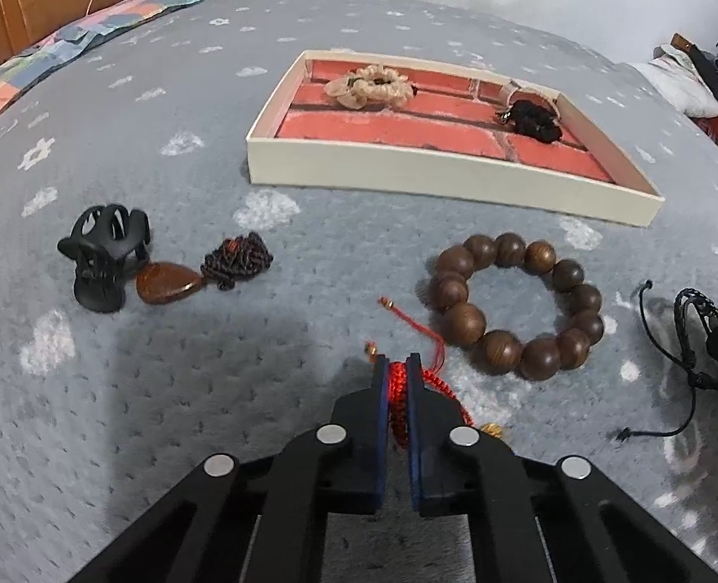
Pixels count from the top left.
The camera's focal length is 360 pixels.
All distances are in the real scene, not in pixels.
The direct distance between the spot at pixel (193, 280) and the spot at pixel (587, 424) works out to 19.6 centimetres.
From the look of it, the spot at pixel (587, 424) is 12.9 centimetres from the camera.
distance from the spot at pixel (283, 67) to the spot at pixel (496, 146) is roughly 28.8 centimetres
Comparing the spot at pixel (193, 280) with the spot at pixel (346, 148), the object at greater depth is the spot at pixel (346, 148).
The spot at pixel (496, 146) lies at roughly 28.8 centimetres from the camera.
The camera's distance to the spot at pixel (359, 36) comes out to 53.5 centimetres.
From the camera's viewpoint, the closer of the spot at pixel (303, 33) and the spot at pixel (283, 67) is the spot at pixel (283, 67).
